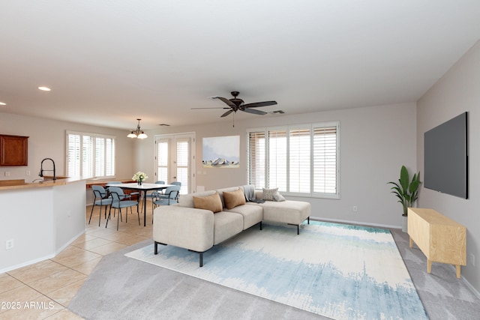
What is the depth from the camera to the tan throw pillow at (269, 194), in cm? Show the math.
Edges: (262, 191), (277, 191)
Physical size parallel to the image plane ≈ 34.8 cm
Size in pixels = 277 - 262 = 15 px
Focal length ≈ 240 px
Distance from the camera = focal length × physical size / size in pixels = 240 × 34.8 / 15 = 556.8 cm
